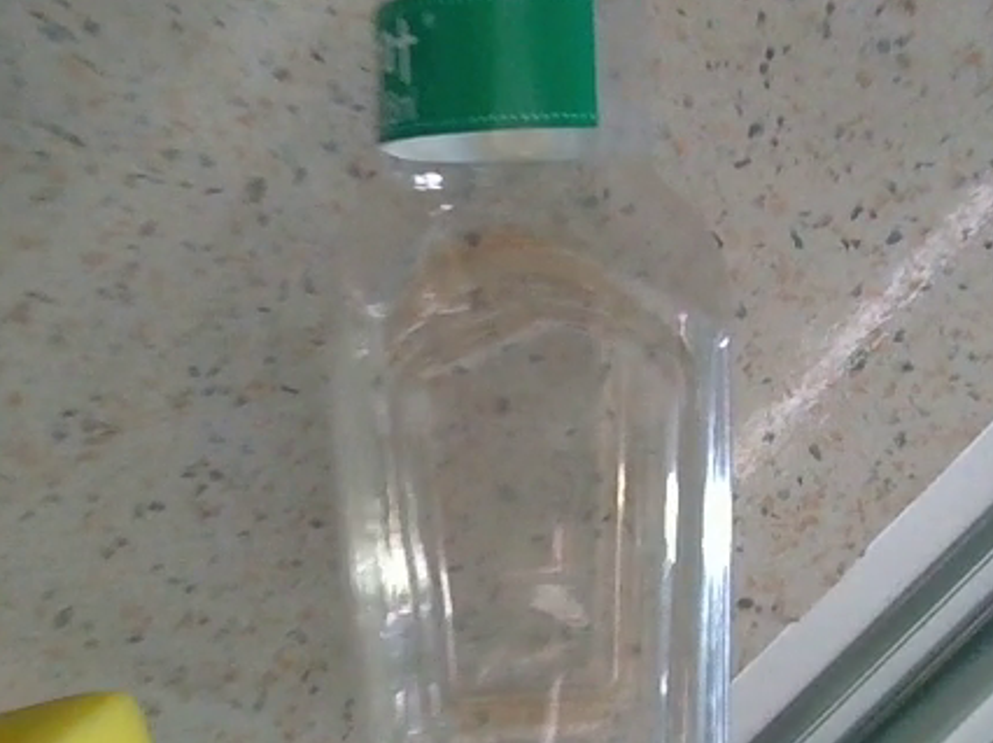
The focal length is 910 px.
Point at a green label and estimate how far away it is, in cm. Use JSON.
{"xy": [476, 54], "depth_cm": 11.6}
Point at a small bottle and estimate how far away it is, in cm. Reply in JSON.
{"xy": [532, 371], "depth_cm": 11.8}
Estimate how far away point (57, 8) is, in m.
0.153
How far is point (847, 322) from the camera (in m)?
0.176
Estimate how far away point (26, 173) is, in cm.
15.7
